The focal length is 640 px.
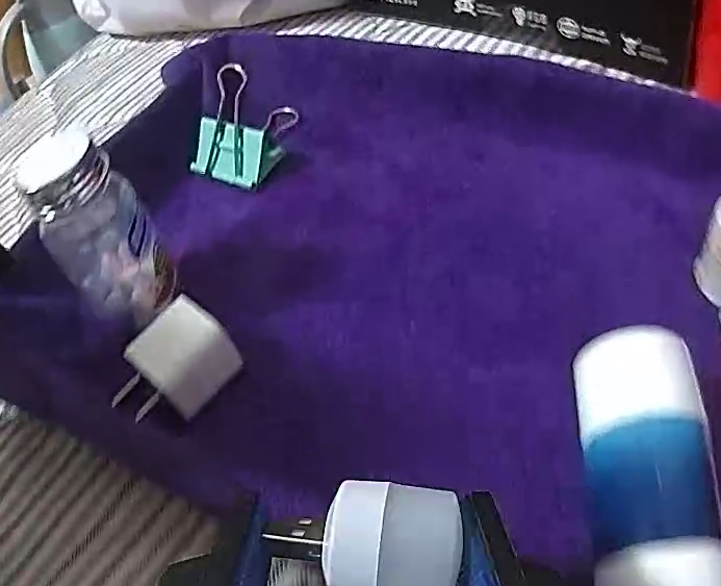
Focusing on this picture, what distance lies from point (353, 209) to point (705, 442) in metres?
0.167

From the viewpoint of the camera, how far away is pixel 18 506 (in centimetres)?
20.8

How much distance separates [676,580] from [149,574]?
155mm

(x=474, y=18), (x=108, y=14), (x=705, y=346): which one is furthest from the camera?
(x=108, y=14)

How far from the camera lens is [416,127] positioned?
285 mm

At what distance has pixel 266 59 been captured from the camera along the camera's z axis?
31.2 cm

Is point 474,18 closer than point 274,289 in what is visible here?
No

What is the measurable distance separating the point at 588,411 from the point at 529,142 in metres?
0.141

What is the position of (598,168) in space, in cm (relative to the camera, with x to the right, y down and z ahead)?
(9.9, -5.3, 25.1)

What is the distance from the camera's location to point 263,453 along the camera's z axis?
20.0 cm

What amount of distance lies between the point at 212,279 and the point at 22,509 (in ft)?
0.388

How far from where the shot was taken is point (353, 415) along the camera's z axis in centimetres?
20.3

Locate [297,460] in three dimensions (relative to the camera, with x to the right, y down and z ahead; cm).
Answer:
(-2.0, 5.2, 19.6)

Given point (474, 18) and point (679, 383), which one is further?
point (474, 18)

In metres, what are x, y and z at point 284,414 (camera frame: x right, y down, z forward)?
(-0.025, 0.040, 0.208)

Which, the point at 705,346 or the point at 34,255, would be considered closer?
the point at 705,346

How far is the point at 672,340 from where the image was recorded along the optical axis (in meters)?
0.159

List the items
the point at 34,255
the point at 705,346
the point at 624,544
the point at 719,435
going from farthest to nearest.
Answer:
the point at 34,255 → the point at 705,346 → the point at 719,435 → the point at 624,544

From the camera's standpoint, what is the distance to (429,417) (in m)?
0.197

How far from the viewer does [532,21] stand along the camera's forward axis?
318 mm

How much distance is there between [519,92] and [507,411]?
141 mm

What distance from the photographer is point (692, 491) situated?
0.133 m

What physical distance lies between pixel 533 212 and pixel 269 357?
0.378ft
